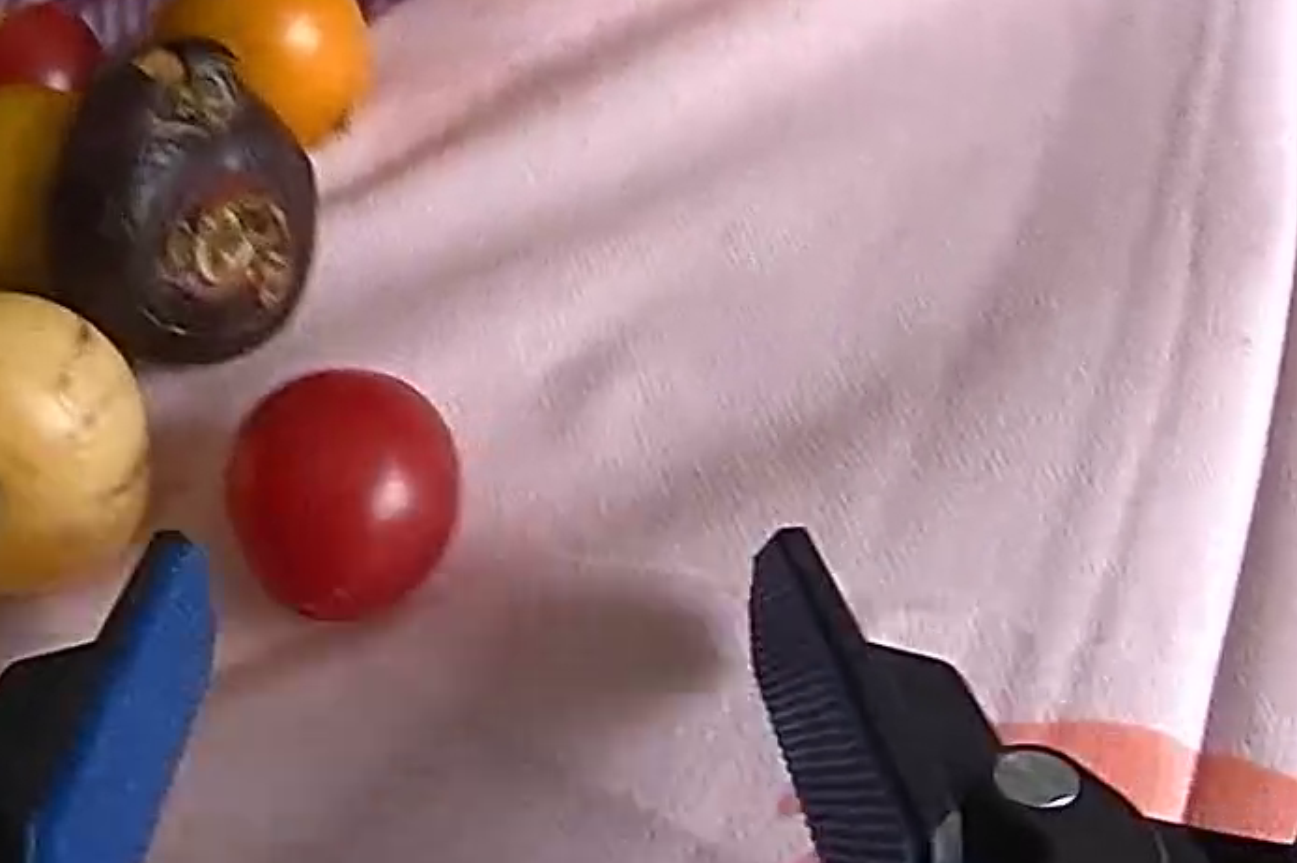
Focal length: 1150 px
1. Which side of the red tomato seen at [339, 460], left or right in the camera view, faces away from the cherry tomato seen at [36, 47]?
Right
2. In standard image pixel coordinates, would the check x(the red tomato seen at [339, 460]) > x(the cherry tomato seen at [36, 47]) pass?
Yes
